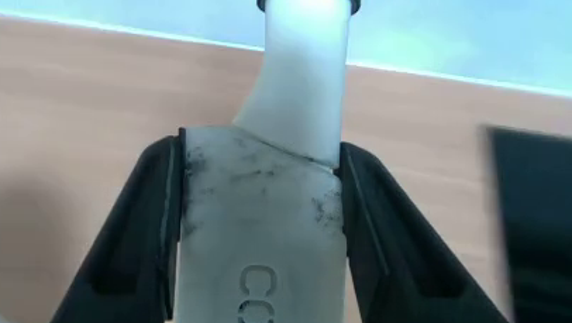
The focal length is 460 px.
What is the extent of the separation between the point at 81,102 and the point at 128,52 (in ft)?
0.30

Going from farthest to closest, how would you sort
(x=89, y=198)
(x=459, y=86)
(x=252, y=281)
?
(x=459, y=86)
(x=89, y=198)
(x=252, y=281)

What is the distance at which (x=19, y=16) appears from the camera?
1.935 feet

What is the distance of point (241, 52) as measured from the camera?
587mm

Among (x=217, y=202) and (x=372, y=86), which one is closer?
(x=217, y=202)

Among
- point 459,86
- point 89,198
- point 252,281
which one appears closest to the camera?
point 252,281

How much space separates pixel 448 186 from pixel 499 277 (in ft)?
0.36

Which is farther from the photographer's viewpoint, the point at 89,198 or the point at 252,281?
the point at 89,198

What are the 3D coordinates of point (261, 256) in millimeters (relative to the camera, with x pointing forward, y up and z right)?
(118, -24, -7)

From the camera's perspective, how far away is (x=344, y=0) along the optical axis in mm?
131

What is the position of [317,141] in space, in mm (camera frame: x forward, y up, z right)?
(126, 5, 8)

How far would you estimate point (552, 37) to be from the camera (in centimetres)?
54.4

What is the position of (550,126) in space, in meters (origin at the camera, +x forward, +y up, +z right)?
(0.596, 0.042, 0.312)

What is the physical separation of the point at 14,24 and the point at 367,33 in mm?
471

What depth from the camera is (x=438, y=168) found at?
552 mm

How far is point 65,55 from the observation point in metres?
0.58

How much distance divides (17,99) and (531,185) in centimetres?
61.6

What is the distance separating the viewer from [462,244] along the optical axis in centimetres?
48.9

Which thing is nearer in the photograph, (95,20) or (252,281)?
(252,281)

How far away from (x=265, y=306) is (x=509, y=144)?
0.53 meters

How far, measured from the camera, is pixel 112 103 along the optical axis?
553mm

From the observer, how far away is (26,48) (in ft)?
1.92

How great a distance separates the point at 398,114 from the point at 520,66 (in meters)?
0.15
